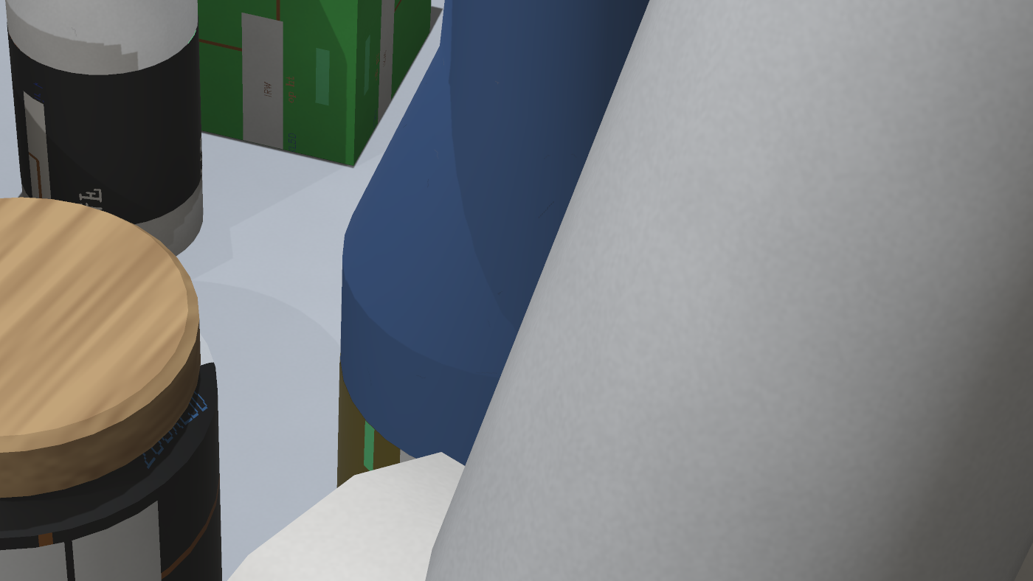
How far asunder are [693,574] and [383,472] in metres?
0.056

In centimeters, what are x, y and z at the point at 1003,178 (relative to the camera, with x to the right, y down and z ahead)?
(4.2, -1.0, 21.3)

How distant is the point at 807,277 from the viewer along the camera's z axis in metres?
0.217

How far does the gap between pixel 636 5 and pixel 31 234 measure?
0.152m

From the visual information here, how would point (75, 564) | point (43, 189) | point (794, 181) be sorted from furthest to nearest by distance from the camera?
point (43, 189) > point (75, 564) > point (794, 181)

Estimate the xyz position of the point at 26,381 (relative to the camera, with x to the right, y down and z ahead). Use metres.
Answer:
(-0.086, 0.016, 0.429)

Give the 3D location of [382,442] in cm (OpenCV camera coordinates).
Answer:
(-2.2, 2.5, 40.0)

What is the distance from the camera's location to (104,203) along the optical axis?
58.5 centimetres

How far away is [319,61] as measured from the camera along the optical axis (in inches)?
24.33

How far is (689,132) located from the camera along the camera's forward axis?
0.223 meters

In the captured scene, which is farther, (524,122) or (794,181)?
(524,122)

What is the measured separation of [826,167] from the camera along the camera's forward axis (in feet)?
0.703

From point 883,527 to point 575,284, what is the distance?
0.038 metres

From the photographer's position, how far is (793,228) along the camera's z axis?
0.216m

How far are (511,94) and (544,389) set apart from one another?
0.129 meters

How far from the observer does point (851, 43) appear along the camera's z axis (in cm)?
21.2

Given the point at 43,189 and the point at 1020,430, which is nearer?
the point at 1020,430

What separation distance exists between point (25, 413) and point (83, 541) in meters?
0.027

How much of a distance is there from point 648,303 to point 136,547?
236 mm

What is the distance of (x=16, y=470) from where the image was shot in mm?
421

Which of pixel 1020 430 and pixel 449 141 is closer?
pixel 1020 430

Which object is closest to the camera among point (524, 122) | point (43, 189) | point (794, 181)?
point (794, 181)

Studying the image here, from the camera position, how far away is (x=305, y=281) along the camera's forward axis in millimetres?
602
